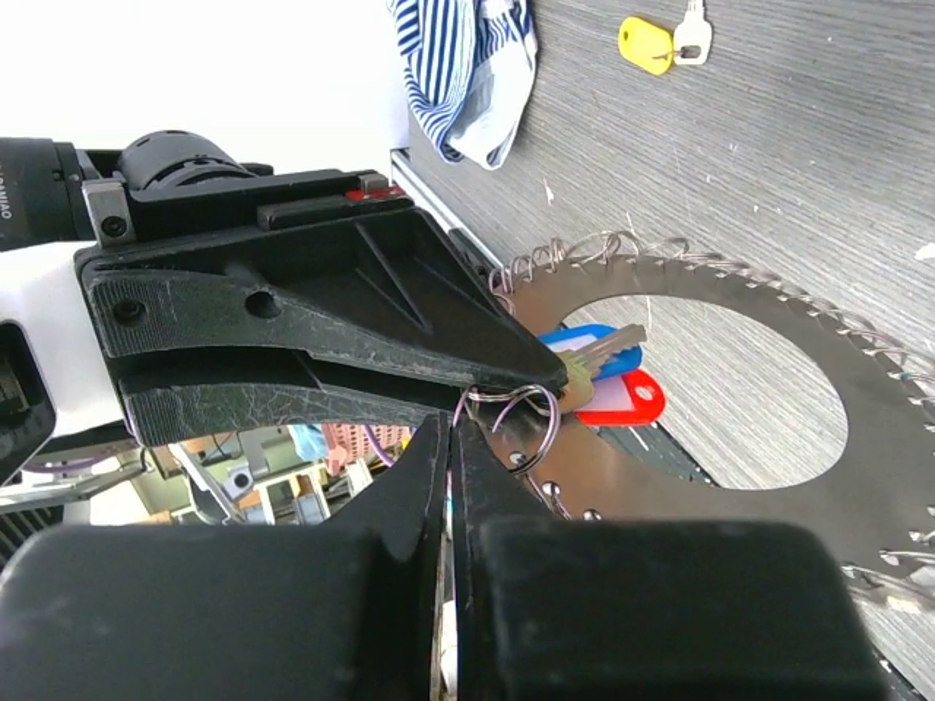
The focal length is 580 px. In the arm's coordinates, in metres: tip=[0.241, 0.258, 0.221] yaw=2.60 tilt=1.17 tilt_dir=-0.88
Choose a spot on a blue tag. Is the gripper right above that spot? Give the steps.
Blue tag: at (563, 342)
Going straight down, the gripper lands at: (519, 406)
Gap right in the image: about -0.015 m (measured parallel to the ground, though from here the point appears right of the landing spot)
Gap up in the image: about 0.006 m
Image right, in the arm's axes = (cos(yaw), sin(yaw)) = (cos(2.60), sin(2.60)) = (-0.857, 0.516)
Image up, in the arm's axes = (-sin(yaw), cos(yaw)) = (-0.516, -0.857)
Move = gap right * image right + gap up * image up = -0.015 * (-0.857, 0.516) + 0.006 * (-0.516, -0.857) = (0.010, -0.013) m
New position = tip + move = (0.241, 0.258) + (0.010, -0.013) = (0.251, 0.245) m
Distance to move = sqrt(0.010^2 + (-0.013)^2) = 0.016 m
Lined up (within 0.02 m)? 0.016 < 0.02, so yes
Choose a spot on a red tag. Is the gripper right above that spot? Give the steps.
Red tag: at (628, 400)
Going straight down, the gripper lands at: (519, 406)
Gap right in the image: about 0.004 m
Gap up in the image: about -0.007 m
Image right, in the arm's axes = (cos(yaw), sin(yaw)) = (cos(2.60), sin(2.60)) = (-0.857, 0.516)
Image up, in the arm's axes = (-sin(yaw), cos(yaw)) = (-0.516, -0.857)
Move = gap right * image right + gap up * image up = 0.004 * (-0.857, 0.516) + (-0.007) * (-0.516, -0.857) = (0.000, 0.008) m
New position = tip + move = (0.241, 0.258) + (0.000, 0.008) = (0.241, 0.266) m
Distance to move = sqrt(0.000^2 + 0.008^2) = 0.008 m
Lined up (within 0.02 m)? 0.008 < 0.02, so yes
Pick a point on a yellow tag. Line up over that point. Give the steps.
Yellow tag: at (645, 43)
Going straight down, the gripper lands at: (519, 406)
Gap right in the image: about -0.185 m (measured parallel to the ground, though from here the point appears right of the landing spot)
Gap up in the image: about 0.074 m
Image right, in the arm's axes = (cos(yaw), sin(yaw)) = (cos(2.60), sin(2.60)) = (-0.857, 0.516)
Image up, in the arm's axes = (-sin(yaw), cos(yaw)) = (-0.516, -0.857)
Move = gap right * image right + gap up * image up = -0.185 * (-0.857, 0.516) + 0.074 * (-0.516, -0.857) = (0.120, -0.159) m
New position = tip + move = (0.241, 0.258) + (0.120, -0.159) = (0.361, 0.099) m
Distance to move = sqrt(0.120^2 + (-0.159)^2) = 0.199 m
Lined up already (within 0.02 m)? 0.199 >= 0.02, so no
